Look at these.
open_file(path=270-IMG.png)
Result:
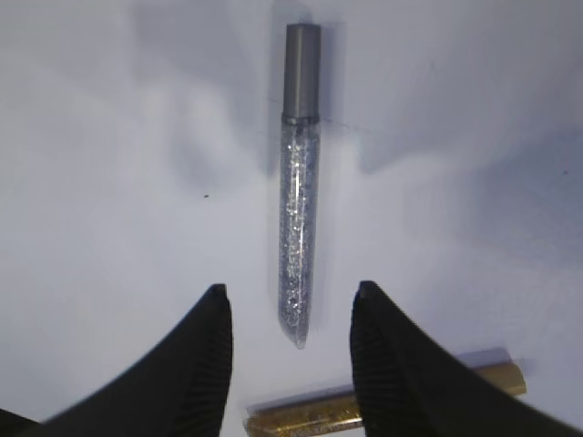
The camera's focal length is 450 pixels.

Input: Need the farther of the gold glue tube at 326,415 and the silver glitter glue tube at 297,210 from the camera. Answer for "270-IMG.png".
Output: the gold glue tube
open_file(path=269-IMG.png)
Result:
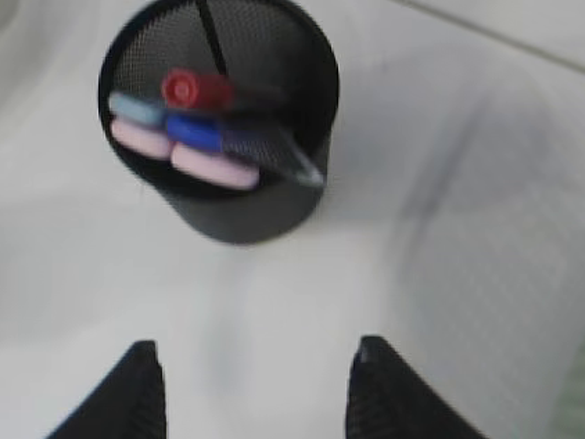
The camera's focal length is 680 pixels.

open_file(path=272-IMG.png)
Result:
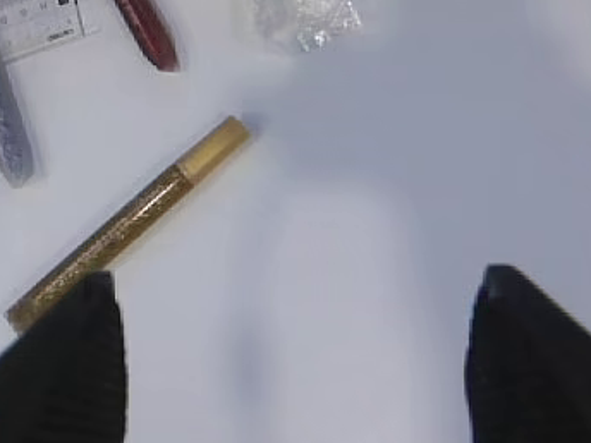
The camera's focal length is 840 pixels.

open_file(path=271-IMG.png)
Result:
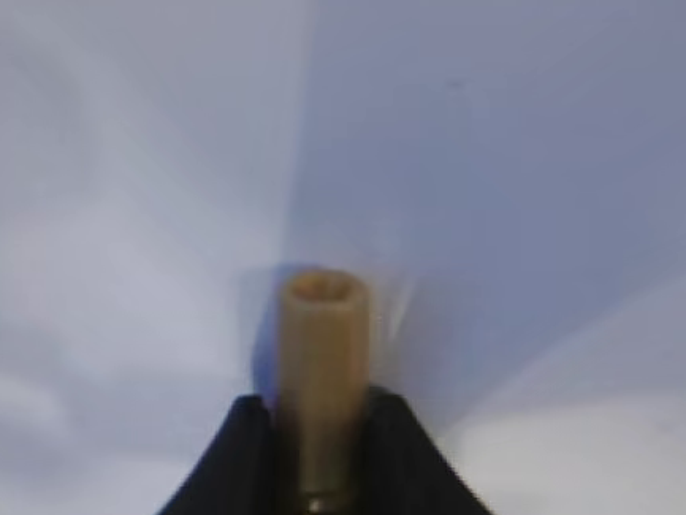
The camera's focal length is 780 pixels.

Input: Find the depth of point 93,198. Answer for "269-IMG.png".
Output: 32.6 centimetres
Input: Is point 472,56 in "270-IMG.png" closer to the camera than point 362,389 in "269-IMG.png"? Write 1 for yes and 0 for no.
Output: 0
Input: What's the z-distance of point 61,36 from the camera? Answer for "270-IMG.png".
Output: 16.4 centimetres
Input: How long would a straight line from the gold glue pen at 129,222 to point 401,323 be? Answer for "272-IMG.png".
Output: 12.2 centimetres
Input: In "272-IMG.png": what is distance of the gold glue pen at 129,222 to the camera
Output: 36.2 centimetres
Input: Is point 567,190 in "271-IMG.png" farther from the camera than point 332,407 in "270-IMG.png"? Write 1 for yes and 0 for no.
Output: 0
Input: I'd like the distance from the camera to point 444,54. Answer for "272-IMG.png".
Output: 35.6 centimetres
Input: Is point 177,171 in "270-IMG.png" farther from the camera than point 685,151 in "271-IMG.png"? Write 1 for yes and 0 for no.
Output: 1
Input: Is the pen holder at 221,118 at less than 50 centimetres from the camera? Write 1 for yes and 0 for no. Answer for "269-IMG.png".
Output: 1
